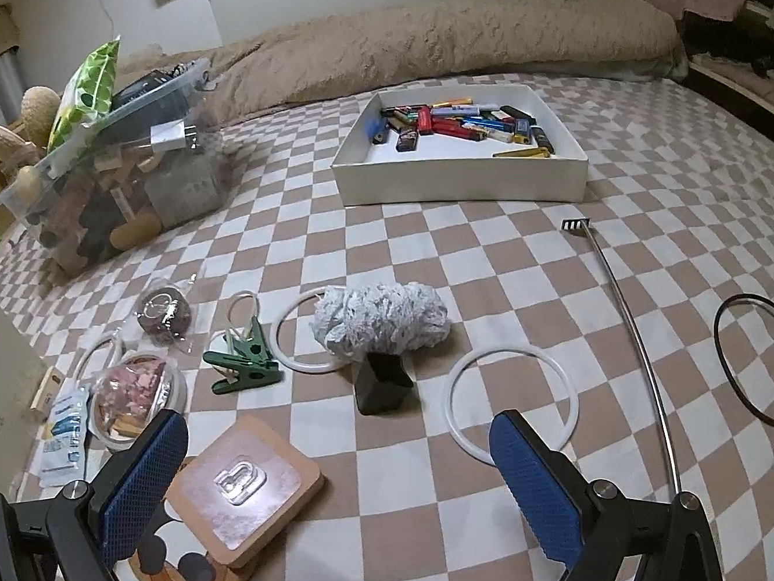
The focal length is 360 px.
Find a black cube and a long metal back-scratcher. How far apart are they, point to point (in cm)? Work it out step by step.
Black cube: pixel (384, 387), depth ≈ 18.8 cm
Long metal back-scratcher: pixel (633, 329), depth ≈ 17.7 cm
Gap across the image ≈ 17.1 cm
Depth gap = 18.8 - 17.7 = 1.1 cm
Distance = sqrt(gap across the image^2 + depth gap^2) = sqrt(17.1^2 + 1.1^2) = 17.1 cm
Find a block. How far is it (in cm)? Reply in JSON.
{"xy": [244, 485], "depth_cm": 16.6}
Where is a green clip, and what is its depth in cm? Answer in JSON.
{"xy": [244, 369], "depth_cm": 22.9}
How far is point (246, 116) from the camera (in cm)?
78.9
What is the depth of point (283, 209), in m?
0.41
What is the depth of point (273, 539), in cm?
15.8
